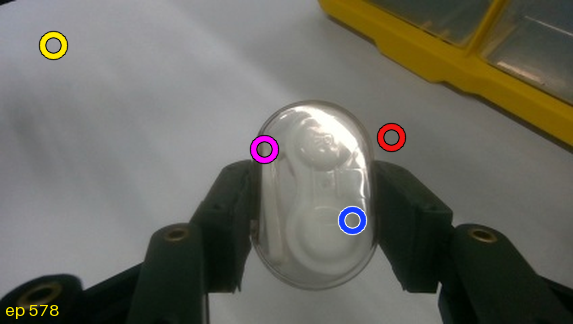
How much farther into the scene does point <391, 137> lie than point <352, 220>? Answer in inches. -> about 4.6 inches
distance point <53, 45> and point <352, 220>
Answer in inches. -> about 12.7 inches
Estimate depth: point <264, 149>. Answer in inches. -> about 3.4 inches
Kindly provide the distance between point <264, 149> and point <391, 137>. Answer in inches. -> about 5.3 inches
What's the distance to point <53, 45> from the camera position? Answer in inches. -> about 10.5 inches
